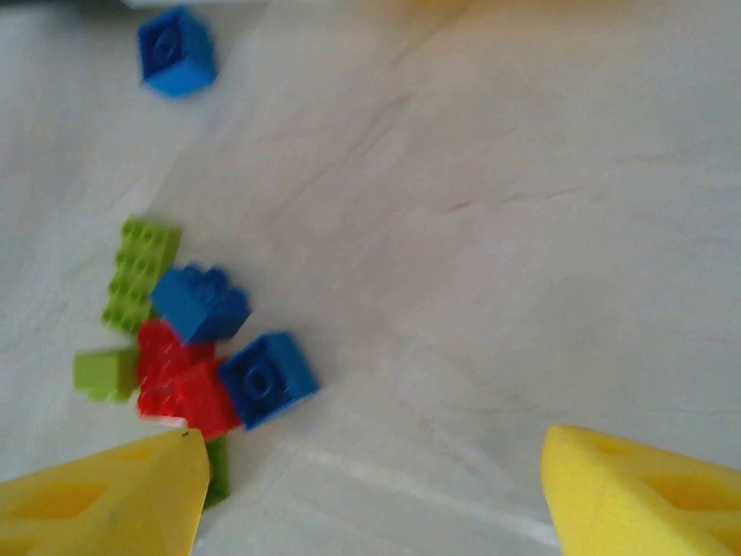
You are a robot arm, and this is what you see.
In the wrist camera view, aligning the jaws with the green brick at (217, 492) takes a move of 74mm left and 117mm down.
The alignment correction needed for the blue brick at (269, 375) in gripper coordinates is 43mm left and 50mm down.
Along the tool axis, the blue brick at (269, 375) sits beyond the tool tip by 88mm.
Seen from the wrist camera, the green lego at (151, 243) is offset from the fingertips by 113mm left.
